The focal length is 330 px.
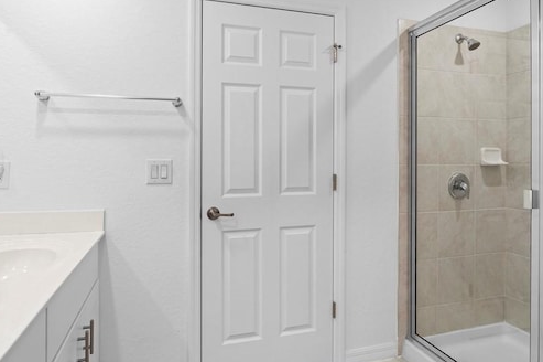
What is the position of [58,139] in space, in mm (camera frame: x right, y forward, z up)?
(-1012, 1476, 197)

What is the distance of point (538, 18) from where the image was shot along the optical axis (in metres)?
1.41

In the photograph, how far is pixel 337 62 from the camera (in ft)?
6.18

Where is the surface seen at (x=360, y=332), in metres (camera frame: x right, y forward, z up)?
(0.52, 2.04, -0.90)

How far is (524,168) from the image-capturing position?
1.52 m

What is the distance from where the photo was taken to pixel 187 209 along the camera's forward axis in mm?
1686

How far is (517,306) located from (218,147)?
1614 millimetres

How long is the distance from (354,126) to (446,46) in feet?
2.22

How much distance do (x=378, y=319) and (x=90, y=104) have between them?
202 centimetres

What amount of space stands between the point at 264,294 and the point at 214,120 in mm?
983

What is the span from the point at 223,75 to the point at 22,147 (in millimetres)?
1014

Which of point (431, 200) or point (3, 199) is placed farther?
point (431, 200)

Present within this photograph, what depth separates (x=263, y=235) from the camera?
182 centimetres

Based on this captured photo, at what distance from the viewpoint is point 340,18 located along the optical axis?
6.17 ft

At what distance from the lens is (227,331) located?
5.84ft

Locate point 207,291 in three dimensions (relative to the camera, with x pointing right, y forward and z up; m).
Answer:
(-0.34, 1.73, -0.58)

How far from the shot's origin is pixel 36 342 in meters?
0.75

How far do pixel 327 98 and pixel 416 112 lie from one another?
23.0 inches

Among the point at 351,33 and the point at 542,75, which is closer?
the point at 542,75

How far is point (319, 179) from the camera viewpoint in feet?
6.22

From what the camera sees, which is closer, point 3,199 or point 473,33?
point 3,199
